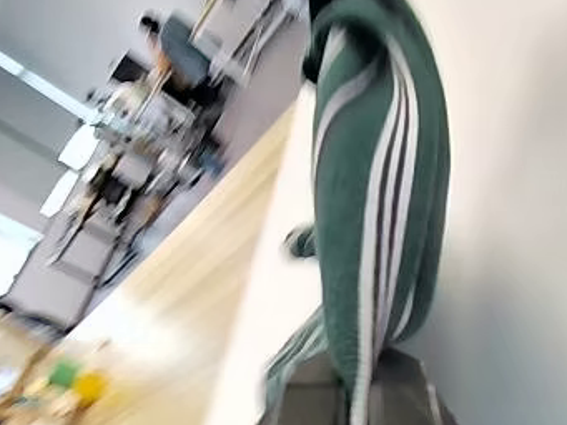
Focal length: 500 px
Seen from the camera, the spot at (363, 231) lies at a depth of 9 cm.
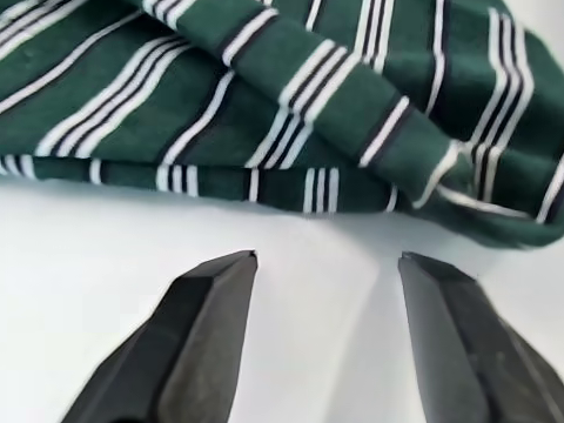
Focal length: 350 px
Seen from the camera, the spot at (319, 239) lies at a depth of 12 cm.
